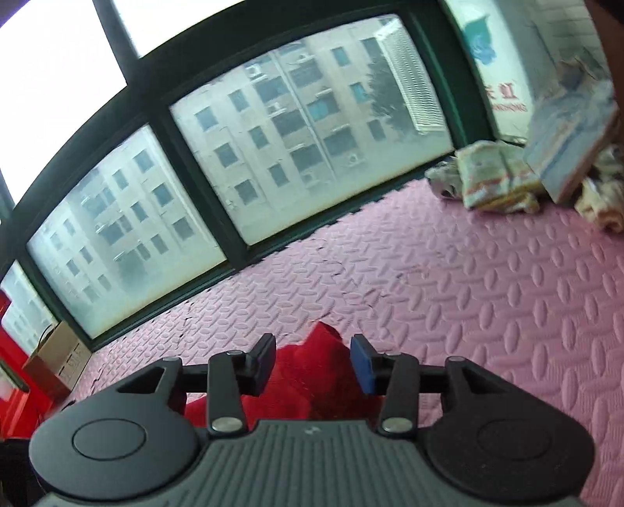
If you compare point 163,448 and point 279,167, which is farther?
point 279,167

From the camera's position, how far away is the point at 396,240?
0.411 metres

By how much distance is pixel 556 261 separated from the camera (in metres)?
0.214

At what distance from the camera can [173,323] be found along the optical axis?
1.756 ft

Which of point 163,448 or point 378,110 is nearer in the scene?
point 163,448

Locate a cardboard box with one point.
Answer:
(55,359)

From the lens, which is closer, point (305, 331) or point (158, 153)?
point (305, 331)

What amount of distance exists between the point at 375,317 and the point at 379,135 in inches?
18.47

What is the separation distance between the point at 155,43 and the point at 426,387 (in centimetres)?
70.6

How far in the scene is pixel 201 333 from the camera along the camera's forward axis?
0.447 meters

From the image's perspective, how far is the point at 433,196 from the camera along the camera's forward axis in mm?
478

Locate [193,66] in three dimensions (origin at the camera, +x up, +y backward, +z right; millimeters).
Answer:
(404, -435, -234)

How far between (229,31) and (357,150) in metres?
0.386

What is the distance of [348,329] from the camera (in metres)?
0.302

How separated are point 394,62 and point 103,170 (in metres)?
0.719

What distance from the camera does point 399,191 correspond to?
0.575 meters

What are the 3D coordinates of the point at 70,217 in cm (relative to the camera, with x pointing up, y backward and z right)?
(13.8, -55.3, -62.8)

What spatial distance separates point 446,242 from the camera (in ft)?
1.129
